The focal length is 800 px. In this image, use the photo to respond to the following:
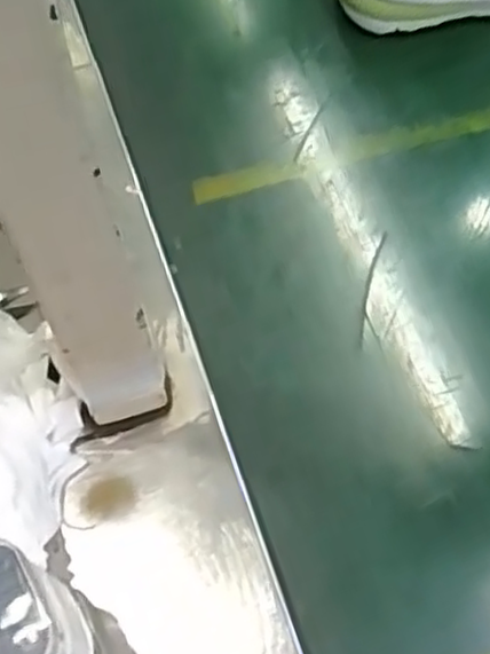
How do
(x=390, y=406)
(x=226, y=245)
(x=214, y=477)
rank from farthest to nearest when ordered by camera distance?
(x=226, y=245), (x=390, y=406), (x=214, y=477)

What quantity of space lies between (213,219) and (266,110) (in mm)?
106

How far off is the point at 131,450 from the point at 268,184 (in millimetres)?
220

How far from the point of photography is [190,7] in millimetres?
655

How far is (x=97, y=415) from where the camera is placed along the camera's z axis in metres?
0.433

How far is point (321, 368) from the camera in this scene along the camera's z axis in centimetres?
50.5

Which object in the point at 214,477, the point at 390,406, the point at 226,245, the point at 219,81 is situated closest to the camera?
the point at 214,477

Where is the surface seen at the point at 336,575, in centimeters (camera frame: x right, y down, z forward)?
(5.1, 13.9, 44.4)

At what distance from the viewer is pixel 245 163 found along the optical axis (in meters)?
0.585

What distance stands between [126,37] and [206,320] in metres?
0.271

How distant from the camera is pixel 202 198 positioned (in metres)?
0.568

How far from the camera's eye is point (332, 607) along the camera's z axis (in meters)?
0.433

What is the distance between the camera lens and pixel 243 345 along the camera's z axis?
1.681 ft

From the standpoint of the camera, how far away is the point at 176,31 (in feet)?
2.126

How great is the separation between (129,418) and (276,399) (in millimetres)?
93

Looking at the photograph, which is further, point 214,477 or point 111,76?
point 111,76

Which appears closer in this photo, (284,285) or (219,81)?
(284,285)

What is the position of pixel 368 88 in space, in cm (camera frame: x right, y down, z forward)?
(10.1, -19.6, 65.2)

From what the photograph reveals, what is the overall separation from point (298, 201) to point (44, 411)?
235mm

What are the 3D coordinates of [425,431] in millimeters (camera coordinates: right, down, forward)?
(113, 65, 492)

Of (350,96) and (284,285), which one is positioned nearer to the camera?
(284,285)

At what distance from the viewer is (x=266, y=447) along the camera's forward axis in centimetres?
48.4

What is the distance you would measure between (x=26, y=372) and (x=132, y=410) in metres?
0.063
